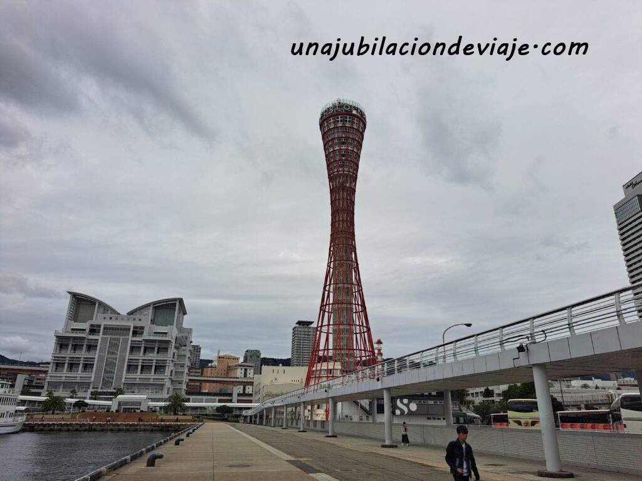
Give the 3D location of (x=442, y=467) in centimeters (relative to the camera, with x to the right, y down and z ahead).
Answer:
(399, 748, 1449)

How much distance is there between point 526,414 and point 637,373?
25.2m

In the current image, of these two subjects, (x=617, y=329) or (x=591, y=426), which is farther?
(x=591, y=426)

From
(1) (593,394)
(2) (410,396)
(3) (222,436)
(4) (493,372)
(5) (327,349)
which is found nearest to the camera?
(4) (493,372)

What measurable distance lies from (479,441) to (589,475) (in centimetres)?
751

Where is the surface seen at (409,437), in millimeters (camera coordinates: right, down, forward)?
(5197, 11633, 25969)

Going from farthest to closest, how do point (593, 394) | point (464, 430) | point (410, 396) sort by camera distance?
point (593, 394) > point (410, 396) > point (464, 430)

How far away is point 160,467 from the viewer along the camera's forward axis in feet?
47.6

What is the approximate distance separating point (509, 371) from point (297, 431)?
31126 millimetres

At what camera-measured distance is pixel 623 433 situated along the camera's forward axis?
14055 mm

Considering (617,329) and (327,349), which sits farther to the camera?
(327,349)

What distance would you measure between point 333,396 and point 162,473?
857 inches

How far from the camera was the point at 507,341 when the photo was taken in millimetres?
15117

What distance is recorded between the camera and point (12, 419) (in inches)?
2292

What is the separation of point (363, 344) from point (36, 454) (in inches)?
1237

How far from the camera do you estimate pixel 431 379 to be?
1969 centimetres

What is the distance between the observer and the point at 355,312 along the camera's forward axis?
49.3 meters

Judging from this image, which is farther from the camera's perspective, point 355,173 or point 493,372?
point 355,173

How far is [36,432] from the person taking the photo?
212 feet

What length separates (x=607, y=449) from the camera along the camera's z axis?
45.5 ft

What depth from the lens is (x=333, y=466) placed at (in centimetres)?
1452

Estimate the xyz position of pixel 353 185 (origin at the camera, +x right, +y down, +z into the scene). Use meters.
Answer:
(3.82, -6.43, 51.03)

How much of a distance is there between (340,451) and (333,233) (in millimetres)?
32403
